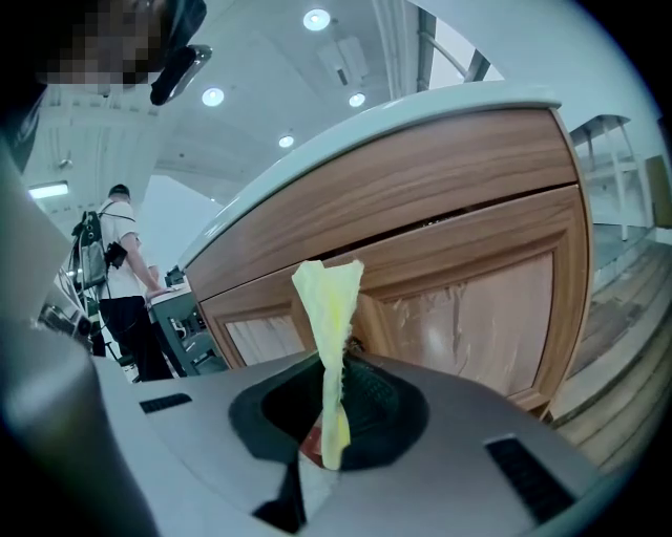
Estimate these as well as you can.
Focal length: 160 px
Q: Need the camera-distance difference: the spot at (385, 356) minus the spot at (452, 241). (in cm)
A: 4.2
Q: Camera distance of the spot at (369, 185) in cm?
A: 10.9
Q: How much deeper does the spot at (401, 328) sit in the image than the spot at (389, 399) in cm?
A: 7.7
Q: how far away is the spot at (474, 206) from the camera in this shot
(in cm)
A: 8.7
Q: What's the depth of the spot at (442, 145) in this frame in cm?
A: 8.3
Q: Could you work out the distance between the spot at (474, 206) and the spot at (442, 145) in cm?
A: 4.9
